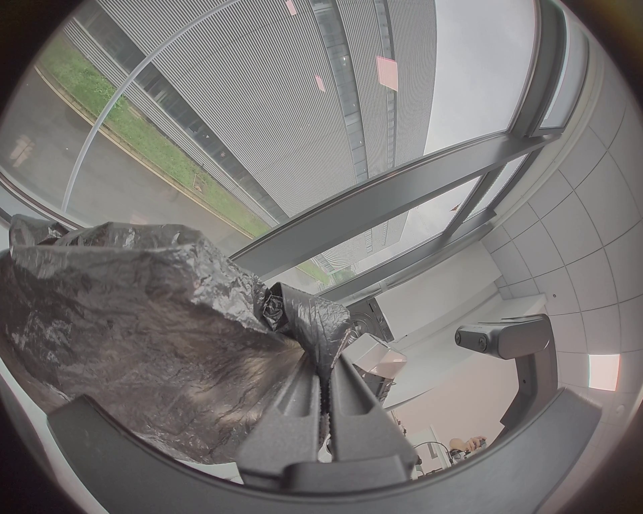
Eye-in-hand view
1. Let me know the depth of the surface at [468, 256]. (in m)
2.093m.
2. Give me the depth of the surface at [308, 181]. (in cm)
57.8cm.
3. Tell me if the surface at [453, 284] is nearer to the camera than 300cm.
Yes.
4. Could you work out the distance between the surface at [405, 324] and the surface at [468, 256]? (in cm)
138.1cm.
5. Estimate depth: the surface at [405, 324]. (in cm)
209.5cm.
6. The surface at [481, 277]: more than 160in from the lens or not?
No.
